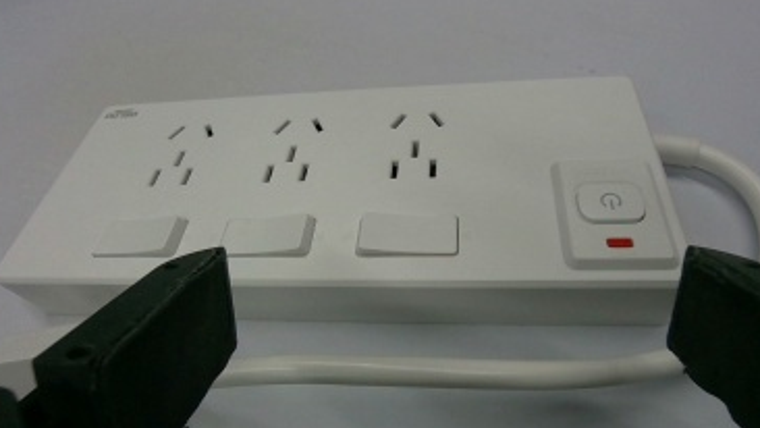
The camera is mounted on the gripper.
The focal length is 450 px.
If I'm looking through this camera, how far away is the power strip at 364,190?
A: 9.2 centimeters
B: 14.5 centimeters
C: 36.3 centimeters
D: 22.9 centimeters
B

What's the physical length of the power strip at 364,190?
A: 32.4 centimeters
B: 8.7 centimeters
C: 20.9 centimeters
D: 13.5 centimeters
C

